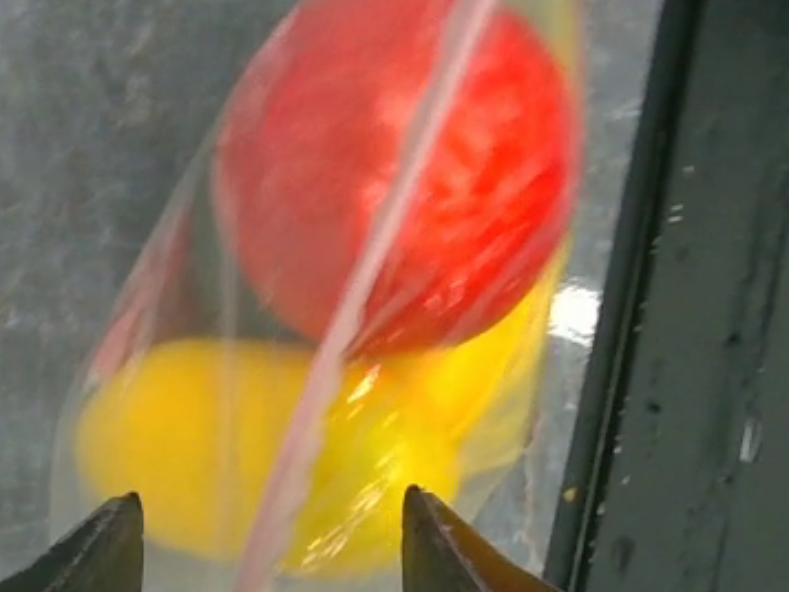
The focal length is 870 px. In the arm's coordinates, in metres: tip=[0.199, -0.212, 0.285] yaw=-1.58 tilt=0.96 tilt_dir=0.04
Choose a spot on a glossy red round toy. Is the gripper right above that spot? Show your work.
Glossy red round toy: at (323, 104)
Going straight down, the gripper lands at: (282, 508)
Offset right in the picture ~ 0.009 m
Offset up in the picture ~ 0.079 m
Picture right, in the arm's axes = (cos(yaw), sin(yaw)) = (cos(-1.58), sin(-1.58)) = (-0.009, -1.000)
Picture up, in the arm's axes = (-sin(yaw), cos(yaw)) = (1.000, -0.009)
Move = offset right * picture right + offset up * picture up = 0.009 * (-0.009, -1.000) + 0.079 * (1.000, -0.009) = (0.079, -0.010) m
New position = tip + move = (0.199, -0.212) + (0.079, -0.010) = (0.278, -0.222) m
Distance to move = sqrt(0.079**2 + (-0.010)**2) = 0.080 m
Lined up (within 0.02 m)? 0.080 >= 0.02, so no
